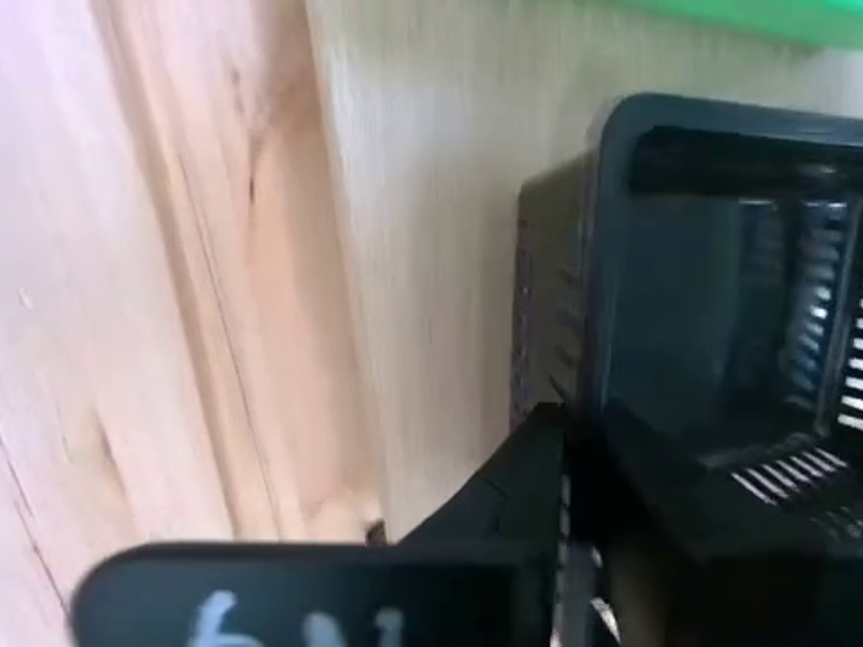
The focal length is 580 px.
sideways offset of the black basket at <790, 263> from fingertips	Right: 8.8 cm
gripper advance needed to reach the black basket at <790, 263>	10.4 cm
